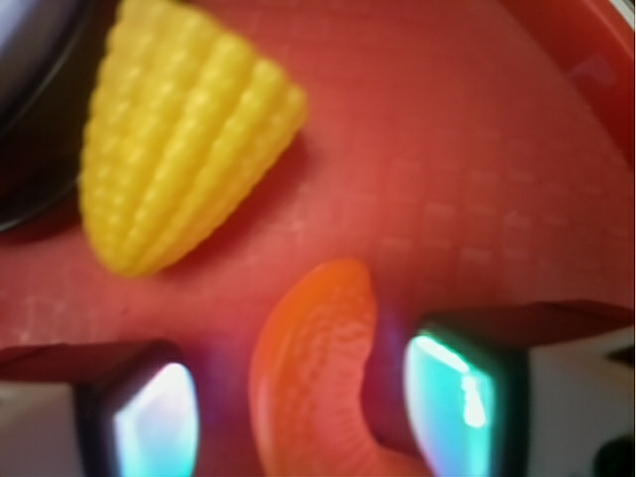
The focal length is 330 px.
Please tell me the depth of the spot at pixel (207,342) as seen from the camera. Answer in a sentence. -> The camera is separated from the spot at pixel (207,342) by 0.067 m.
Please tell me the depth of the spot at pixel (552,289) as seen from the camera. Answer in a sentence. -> The camera is separated from the spot at pixel (552,289) by 0.065 m.
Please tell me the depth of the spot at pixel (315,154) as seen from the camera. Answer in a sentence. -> The camera is separated from the spot at pixel (315,154) by 0.069 m.
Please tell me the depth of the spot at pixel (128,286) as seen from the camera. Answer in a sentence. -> The camera is separated from the spot at pixel (128,286) by 0.069 m.
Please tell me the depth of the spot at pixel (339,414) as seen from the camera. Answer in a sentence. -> The camera is separated from the spot at pixel (339,414) by 0.057 m.
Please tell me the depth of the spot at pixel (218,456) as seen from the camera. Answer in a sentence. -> The camera is separated from the spot at pixel (218,456) by 0.065 m.
